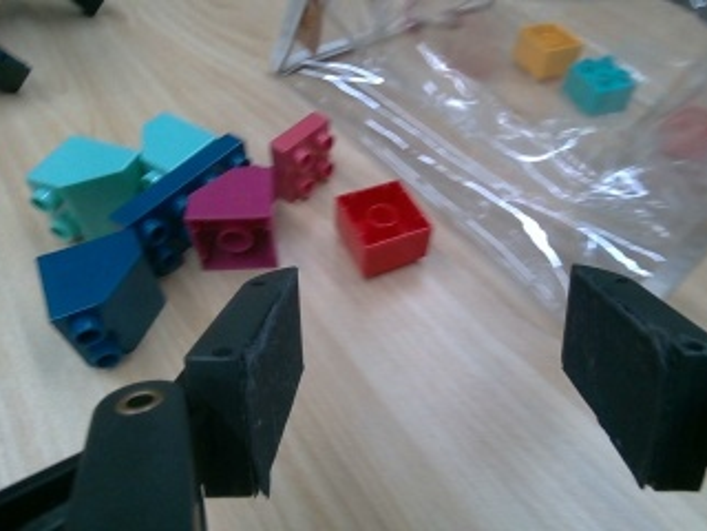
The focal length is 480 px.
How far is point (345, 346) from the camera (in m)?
0.186
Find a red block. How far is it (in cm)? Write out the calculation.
Position in the image: (383, 226)
Edge pixels: (372, 190), (397, 265)
Size in pixels = sqrt((397 - 372)^2 + (265 - 190)^2) = 79 px
Actual size: about 3.5 cm
Distance = focal length * actual size / size in pixels = 480 * 3.5 / 79 = 21.3 cm
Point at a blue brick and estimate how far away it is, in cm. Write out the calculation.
Position in the image: (104, 297)
Edge pixels: (85, 241), (122, 355)
Size in pixels = sqrt((122 - 85)^2 + (355 - 241)^2) = 120 px
Actual size: about 4.1 cm
Distance = focal length * actual size / size in pixels = 480 * 4.1 / 120 = 16.4 cm
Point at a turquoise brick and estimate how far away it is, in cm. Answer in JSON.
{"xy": [85, 182], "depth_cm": 18.4}
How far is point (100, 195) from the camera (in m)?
0.191
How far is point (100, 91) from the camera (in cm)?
26.9
